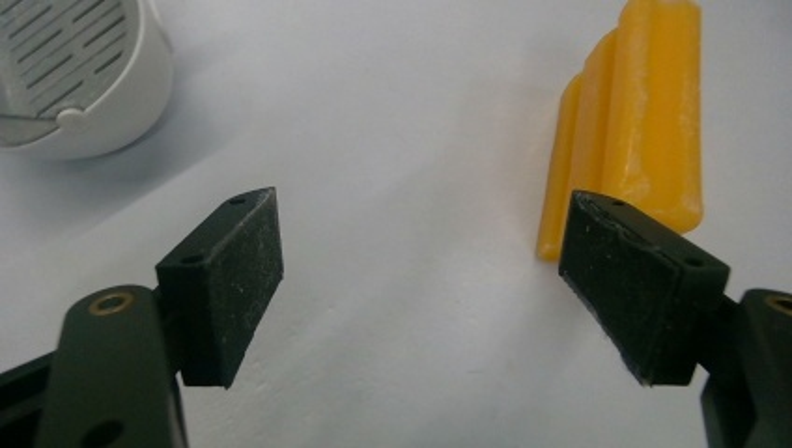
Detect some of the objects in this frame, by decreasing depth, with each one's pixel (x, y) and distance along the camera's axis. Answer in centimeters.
1. white slotted container: [79, 77]; 16.9 cm
2. yellow plastic object: [628, 129]; 14.6 cm

